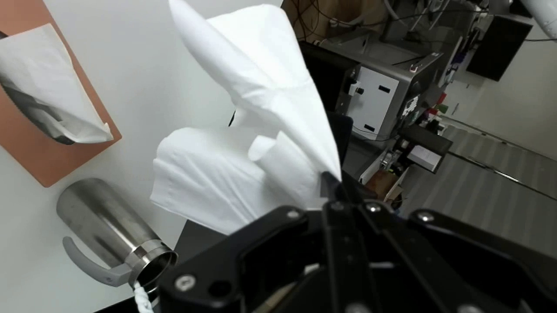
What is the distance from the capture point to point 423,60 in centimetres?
236.4

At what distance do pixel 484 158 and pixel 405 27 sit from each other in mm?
2306

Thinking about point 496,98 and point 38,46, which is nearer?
point 38,46

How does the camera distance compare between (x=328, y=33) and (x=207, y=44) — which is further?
(x=328, y=33)

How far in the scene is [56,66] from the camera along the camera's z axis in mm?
280

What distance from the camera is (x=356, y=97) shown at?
230.9cm

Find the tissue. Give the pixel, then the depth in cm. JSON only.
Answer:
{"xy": [261, 95], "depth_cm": 16.6}

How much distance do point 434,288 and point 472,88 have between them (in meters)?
4.621

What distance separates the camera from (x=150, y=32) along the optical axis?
0.564 meters

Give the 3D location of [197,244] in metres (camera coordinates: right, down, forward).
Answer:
(-0.258, 0.271, 0.996)

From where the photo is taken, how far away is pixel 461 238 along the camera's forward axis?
0.107 meters

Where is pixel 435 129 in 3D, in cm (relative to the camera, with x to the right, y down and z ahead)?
(174.1, -32.0, 357.6)

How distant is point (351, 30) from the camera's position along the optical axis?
264.0 cm

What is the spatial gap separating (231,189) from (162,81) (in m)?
0.523

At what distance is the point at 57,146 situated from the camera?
40.3 centimetres

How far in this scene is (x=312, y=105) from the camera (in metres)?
0.173

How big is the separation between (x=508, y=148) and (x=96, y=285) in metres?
4.638

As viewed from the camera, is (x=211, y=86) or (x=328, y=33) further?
(x=328, y=33)
